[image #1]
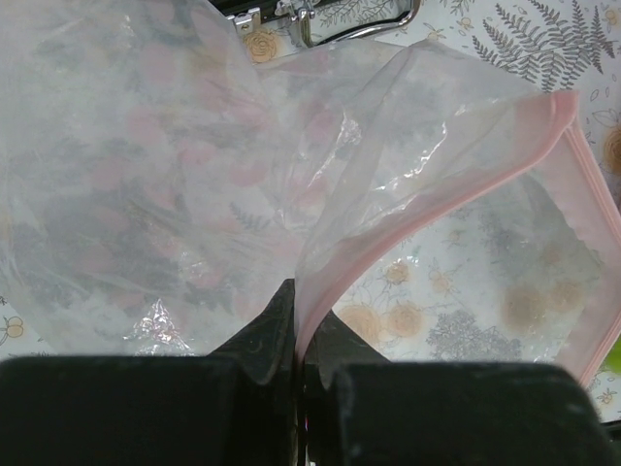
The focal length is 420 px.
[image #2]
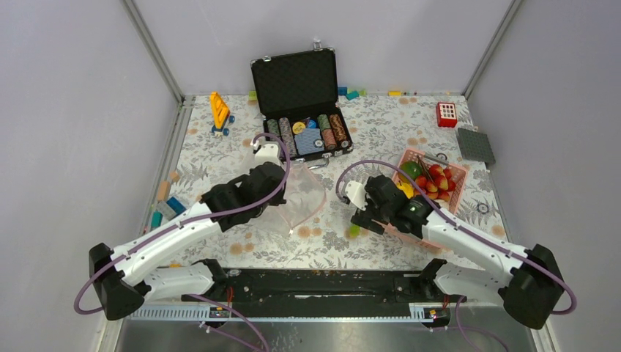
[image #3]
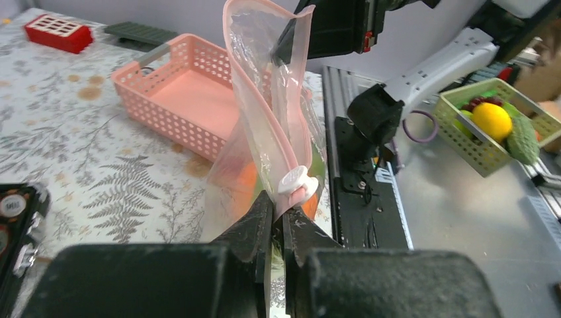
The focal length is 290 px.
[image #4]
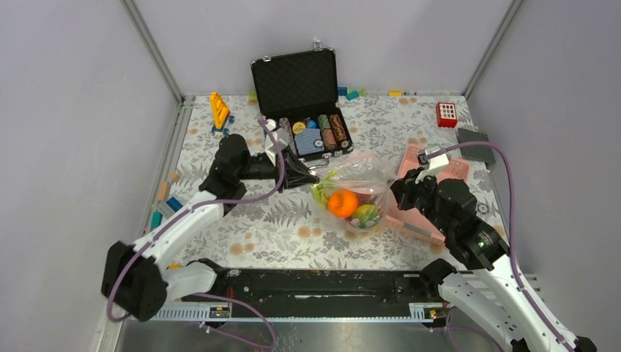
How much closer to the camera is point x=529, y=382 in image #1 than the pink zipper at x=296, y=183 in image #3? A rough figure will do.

8cm.

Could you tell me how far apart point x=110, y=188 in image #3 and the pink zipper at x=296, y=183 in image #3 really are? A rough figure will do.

Approx. 41cm.

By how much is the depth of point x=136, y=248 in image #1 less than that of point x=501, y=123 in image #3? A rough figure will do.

28cm.

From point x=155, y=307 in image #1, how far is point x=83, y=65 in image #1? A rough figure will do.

Approx. 19cm.

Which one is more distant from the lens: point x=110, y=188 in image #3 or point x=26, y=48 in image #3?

Point x=26, y=48 in image #3.

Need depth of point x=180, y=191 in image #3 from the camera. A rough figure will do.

Approx. 45cm.

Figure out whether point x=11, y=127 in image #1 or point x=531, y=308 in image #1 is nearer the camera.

Point x=11, y=127 in image #1.

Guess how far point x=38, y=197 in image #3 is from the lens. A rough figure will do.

Approx. 36cm.

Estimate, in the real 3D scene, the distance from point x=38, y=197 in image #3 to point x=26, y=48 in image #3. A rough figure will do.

Approx. 41cm.

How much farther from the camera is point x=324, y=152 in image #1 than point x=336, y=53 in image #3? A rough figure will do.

4cm.

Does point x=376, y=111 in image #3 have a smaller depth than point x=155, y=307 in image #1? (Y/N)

N.

